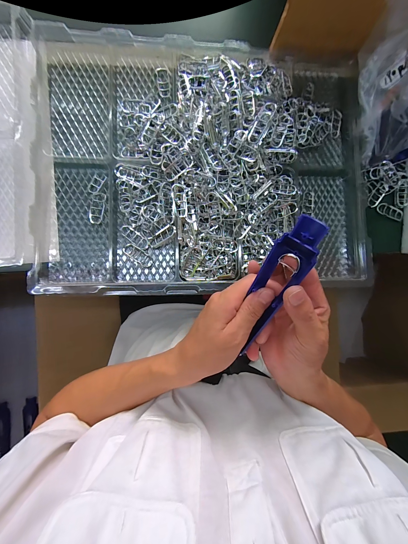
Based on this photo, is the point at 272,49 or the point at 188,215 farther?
the point at 272,49

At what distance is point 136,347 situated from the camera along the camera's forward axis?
0.421m

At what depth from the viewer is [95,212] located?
0.374 meters

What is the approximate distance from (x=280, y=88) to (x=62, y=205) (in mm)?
423

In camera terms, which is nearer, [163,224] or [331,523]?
[331,523]

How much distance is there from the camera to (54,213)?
0.368 metres

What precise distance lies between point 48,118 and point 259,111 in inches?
13.91

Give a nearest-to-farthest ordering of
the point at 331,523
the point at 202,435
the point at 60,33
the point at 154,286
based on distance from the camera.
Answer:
the point at 331,523
the point at 202,435
the point at 154,286
the point at 60,33

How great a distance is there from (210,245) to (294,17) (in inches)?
14.83

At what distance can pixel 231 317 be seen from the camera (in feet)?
0.778

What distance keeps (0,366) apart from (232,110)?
85.8 centimetres

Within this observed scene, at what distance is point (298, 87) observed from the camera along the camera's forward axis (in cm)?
41.8

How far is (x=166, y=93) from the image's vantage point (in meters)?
0.399

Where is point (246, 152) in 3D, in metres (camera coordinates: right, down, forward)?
(0.071, -0.201, 0.379)

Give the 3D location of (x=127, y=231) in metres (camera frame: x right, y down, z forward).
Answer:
(-0.128, -0.067, 0.376)

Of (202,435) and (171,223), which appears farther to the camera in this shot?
(171,223)

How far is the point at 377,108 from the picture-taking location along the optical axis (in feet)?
1.299

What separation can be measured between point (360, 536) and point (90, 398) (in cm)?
30.2

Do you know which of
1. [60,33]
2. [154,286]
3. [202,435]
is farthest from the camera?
[60,33]

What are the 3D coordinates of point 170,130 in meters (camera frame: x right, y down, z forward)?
(-0.055, -0.231, 0.368)

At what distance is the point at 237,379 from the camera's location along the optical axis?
0.310m

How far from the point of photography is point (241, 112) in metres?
0.373

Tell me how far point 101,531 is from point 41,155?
46.3 cm
